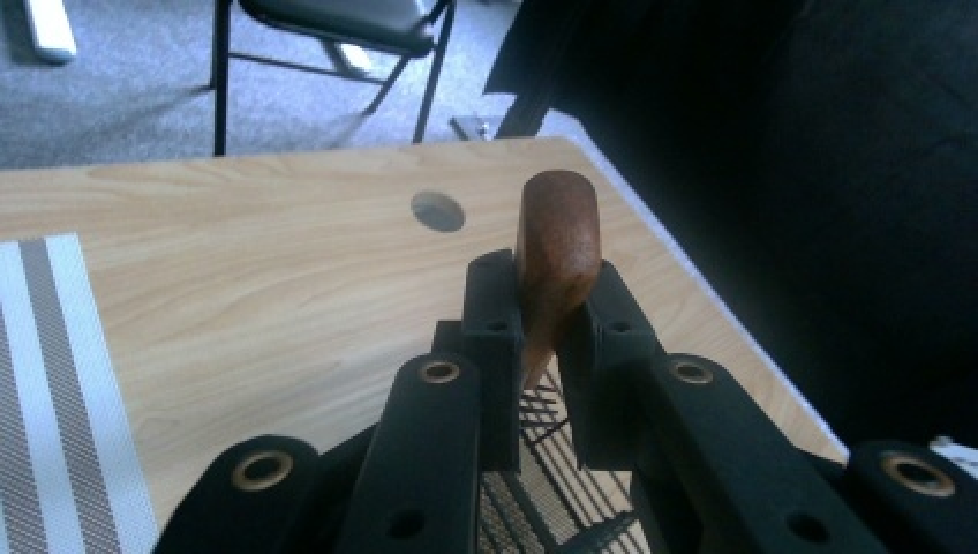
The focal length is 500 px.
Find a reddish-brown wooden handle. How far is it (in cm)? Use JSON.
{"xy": [557, 261], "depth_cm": 8.1}
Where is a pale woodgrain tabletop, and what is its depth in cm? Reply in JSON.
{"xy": [287, 287], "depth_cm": 33.4}
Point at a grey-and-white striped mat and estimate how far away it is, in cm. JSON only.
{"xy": [54, 382], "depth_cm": 24.7}
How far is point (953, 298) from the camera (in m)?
0.98
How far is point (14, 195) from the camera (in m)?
0.30
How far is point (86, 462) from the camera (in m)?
0.23
